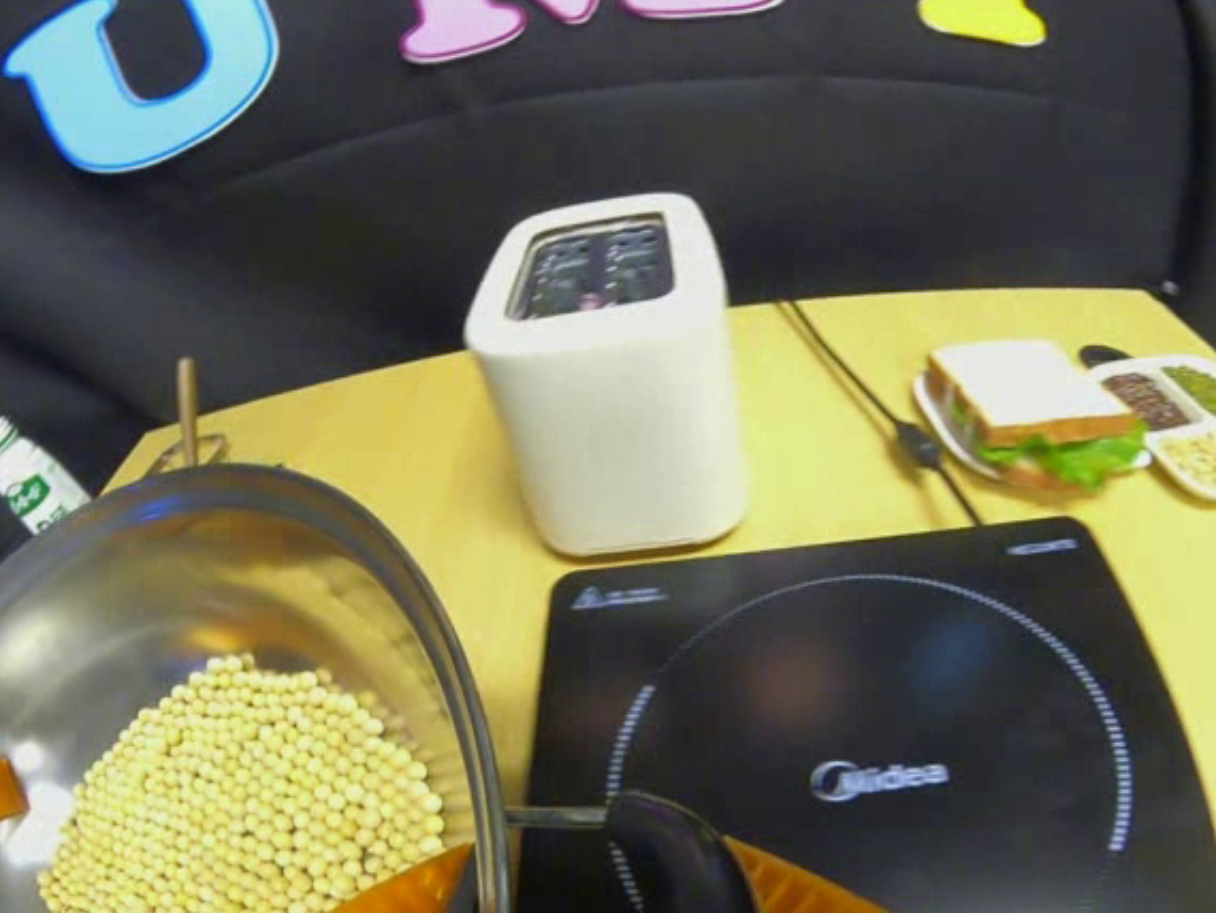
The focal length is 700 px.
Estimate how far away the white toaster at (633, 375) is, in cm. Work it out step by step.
Real span ≈ 12.1 cm
Edges: (491, 399), (735, 358)
Span in the image = √((735 - 491)² + (399 - 358)²) = 247 px
Depth = focal length × real span / span in the image = 700 × 12.1 / 247 = 34.3 cm
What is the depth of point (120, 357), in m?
0.711
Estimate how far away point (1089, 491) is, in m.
0.360
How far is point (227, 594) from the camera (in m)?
0.215
